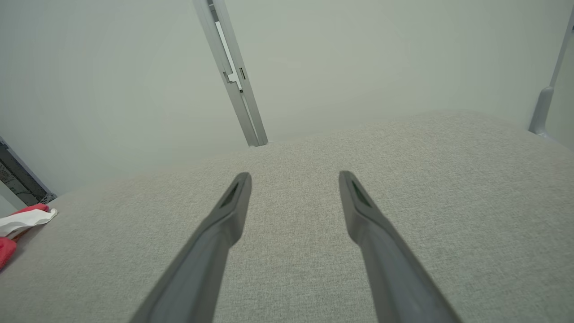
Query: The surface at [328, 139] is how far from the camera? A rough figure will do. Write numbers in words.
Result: seventeen inches
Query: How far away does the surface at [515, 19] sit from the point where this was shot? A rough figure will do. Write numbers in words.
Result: twenty-three inches
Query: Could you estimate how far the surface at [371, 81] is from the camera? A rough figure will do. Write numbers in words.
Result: twenty-seven inches
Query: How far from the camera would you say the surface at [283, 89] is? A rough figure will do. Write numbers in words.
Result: twenty-eight inches
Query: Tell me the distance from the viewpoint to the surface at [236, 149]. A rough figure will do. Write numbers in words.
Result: thirty-two inches
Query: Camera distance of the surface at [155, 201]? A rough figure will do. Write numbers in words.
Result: fifteen inches
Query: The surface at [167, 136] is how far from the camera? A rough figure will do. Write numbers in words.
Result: thirty-one inches
